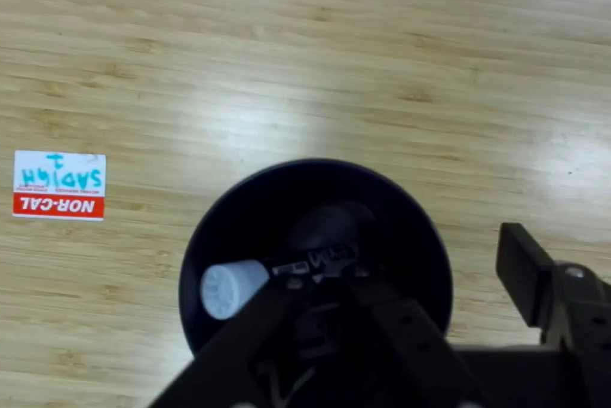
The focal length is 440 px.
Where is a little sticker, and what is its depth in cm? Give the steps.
Pixel: (60, 178)
Endpoints: (13, 183), (105, 187)
Span in pixels = √((105 - 13)² + (187 - 183)²) = 92 px
Actual span ≈ 5.1 cm
Depth = focal length × actual span / span in pixels = 440 × 5.1 / 92 = 24.4 cm
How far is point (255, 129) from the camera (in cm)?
25.4
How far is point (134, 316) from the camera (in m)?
0.254
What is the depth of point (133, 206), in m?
0.252
